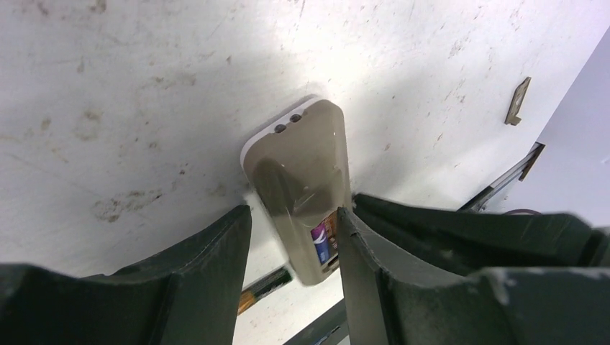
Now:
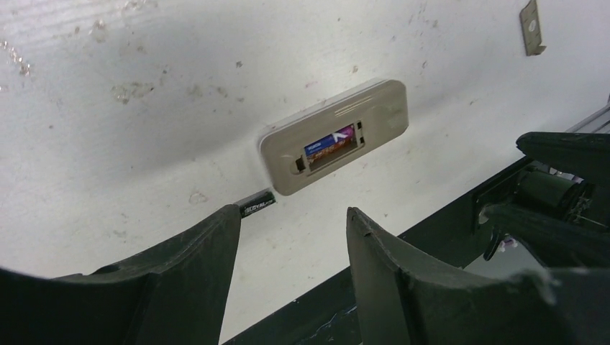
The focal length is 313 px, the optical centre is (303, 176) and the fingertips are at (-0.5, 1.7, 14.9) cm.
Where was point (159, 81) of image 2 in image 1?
[171, 186]
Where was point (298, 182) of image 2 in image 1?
[318, 274]
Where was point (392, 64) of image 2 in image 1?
[418, 139]
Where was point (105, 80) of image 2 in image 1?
[86, 193]
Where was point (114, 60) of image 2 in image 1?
[108, 164]
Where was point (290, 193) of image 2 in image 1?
[310, 284]
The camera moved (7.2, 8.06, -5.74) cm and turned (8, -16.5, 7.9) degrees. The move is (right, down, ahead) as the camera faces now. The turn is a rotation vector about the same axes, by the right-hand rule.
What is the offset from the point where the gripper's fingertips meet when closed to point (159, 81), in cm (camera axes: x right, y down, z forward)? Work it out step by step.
Match in image 1: (171, 186)
Lens distortion: small
Without the rotation = (171, 186) rotated by (-8, 16.5, -7.9) degrees = (272, 239)
Parallax in y = 239 − 81 = 158 px
Pixels from centre = 239 − 176 = 63 px
Depth = (focal length × move down − pixels from centre × move ahead) / parallax = (313 × 8.06 − 63 × (-5.74)) / 158 = (2522.78 − (-361.62)) / 158 = 2884.4 / 158 = 18.3 cm
Right of the camera = (x − centre x) × depth / focal length = (159 − 303) × 18.3 / 313 = -8.4 cm
Down from the camera = (y − centre y) × depth / focal length = (81 − 176) × 18.3 / 313 = -5.6 cm
From the fingertips = (right, down, depth) − fingertips = (-8.4, -5.6, 18.3) − (-0.5, 1.7, 14.9) = (-7.9, -7.3, 3.4) cm
Between the fingers? no
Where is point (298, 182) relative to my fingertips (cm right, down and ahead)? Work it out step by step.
Match in image 1: (318, 274)
Lens distortion: small
Without the rotation = (318, 274) rotated by (-8, 16.5, -7.9) degrees = (435, 323)
Parallax in y = 323 − 182 = 141 px
Pixels from centre = 323 − 176 = 147 px
Depth = (focal length × move down − pixels from centre × move ahead) / parallax = (313 × 8.06 − 147 × (-5.74)) / 141 = (2522.78 − (-843.78)) / 141 = 3366.56 / 141 = 23.9 cm
Right of the camera = (x − centre x) × depth / focal length = (298 − 303) × 23.9 / 313 = -0.4 cm
Down from the camera = (y − centre y) × depth / focal length = (182 − 176) × 23.9 / 313 = 0.5 cm
From the fingertips = (right, down, depth) − fingertips = (-0.4, 0.5, 23.9) − (-0.5, 1.7, 14.9) = (0.1, -1.2, 9.0) cm
Between the fingers? no
